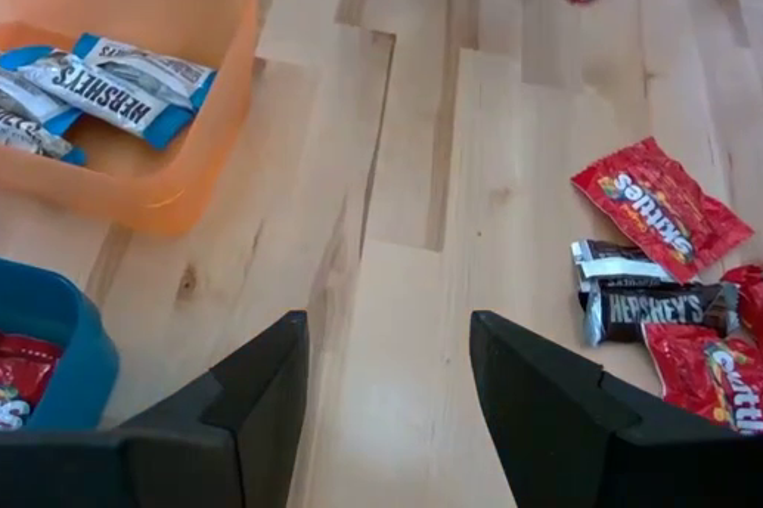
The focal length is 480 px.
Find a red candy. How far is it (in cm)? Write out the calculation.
Location: (679, 225)
Opposite edges: (606, 156), (717, 258)
Apparent size = √((717 − 606)² + (258 − 156)²) = 151 px
Physical size ≈ 8.4 cm
Distance = focal length × physical size / apparent size = 480 × 8.4 / 151 = 26.7 cm
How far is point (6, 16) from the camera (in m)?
0.29
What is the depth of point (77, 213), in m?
0.25
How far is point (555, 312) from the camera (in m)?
0.25
